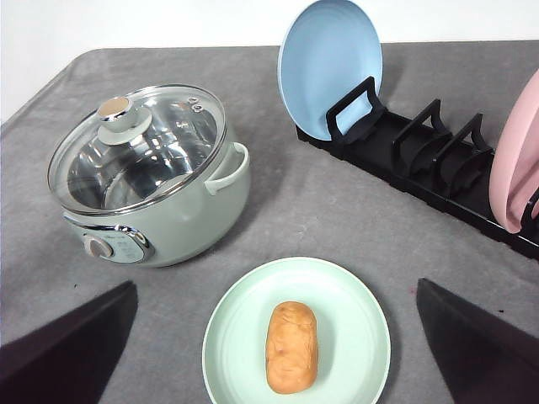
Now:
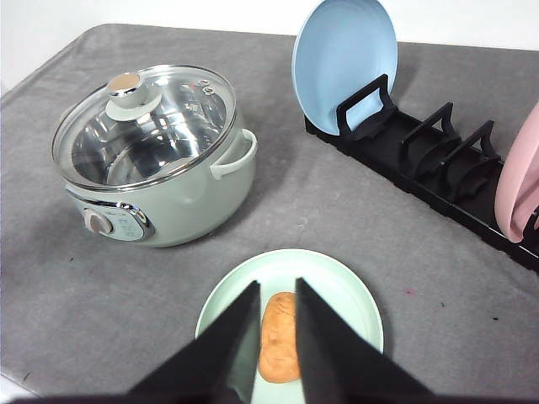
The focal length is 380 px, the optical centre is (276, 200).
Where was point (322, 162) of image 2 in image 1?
[316, 168]
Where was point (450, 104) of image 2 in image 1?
[437, 101]
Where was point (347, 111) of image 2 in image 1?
[337, 116]
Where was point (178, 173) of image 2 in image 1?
[174, 191]
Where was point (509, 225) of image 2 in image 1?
[506, 216]
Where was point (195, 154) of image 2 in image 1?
[190, 171]
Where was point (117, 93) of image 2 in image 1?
[107, 118]
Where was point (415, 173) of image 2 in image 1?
[409, 172]
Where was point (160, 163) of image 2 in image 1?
[156, 183]
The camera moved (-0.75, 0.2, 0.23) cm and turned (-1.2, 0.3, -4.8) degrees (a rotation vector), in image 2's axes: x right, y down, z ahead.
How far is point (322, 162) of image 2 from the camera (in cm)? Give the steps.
Match in image 1: (316, 168)
Lens distortion: small
Corrected for the turn = (316, 168) rotated by (1.2, -0.3, 4.8) degrees = (317, 163)
Shift in x = 317 - 322 = -5 px, too small to triangulate
Depth: about 59.1 cm
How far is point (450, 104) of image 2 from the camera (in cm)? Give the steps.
Match in image 1: (437, 101)
Lens distortion: small
Corrected for the turn = (437, 101) rotated by (1.2, -0.3, 4.8) degrees = (444, 107)
Shift in x = 444 - 450 = -6 px, too small to triangulate
Depth: about 51.7 cm
